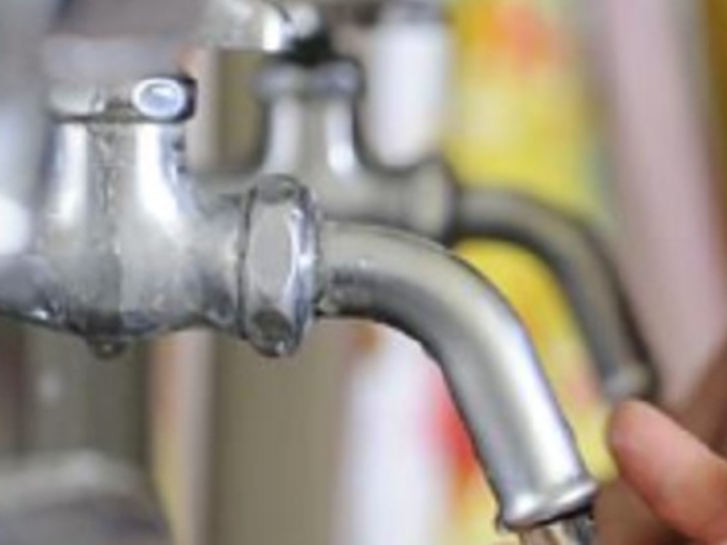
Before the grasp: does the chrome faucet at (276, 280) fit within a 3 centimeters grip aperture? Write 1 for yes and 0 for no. 0
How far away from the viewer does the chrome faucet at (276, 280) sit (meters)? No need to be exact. 0.90 meters
